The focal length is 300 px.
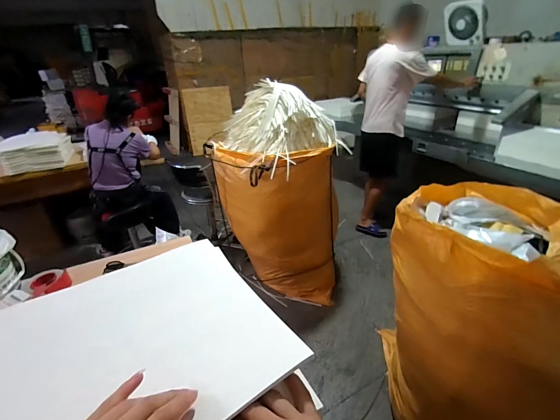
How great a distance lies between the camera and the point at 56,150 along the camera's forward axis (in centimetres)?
226.5

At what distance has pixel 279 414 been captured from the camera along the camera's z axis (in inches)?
12.11

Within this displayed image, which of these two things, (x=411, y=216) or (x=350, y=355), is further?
(x=350, y=355)

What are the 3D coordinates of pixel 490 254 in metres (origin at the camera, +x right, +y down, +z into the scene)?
(0.586, 0.125, 0.837)

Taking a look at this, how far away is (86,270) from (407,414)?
55.05 inches

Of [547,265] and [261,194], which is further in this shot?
[261,194]

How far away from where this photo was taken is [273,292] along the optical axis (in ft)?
6.944

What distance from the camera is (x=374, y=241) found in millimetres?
2566

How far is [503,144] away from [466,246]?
1639mm

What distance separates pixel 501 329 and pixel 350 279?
1.359 meters

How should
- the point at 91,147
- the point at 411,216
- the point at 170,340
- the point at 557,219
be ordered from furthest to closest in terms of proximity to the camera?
the point at 91,147, the point at 557,219, the point at 411,216, the point at 170,340

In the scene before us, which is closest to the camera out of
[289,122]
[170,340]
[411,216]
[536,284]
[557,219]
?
[170,340]

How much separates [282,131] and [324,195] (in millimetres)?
443

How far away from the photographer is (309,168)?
1642 mm

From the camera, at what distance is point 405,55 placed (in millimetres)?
2072

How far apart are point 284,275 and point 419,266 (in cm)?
108.3

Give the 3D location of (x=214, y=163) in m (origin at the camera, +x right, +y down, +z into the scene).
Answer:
(-0.387, -0.279, 1.786)

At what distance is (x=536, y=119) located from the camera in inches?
82.42

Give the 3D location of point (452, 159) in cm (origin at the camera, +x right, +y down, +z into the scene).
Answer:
(129.0, -37.8, 224.5)

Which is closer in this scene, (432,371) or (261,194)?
(432,371)

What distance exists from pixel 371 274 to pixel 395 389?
3.306ft

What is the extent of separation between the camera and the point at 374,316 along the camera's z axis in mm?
1941

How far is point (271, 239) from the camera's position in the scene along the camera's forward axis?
1859mm
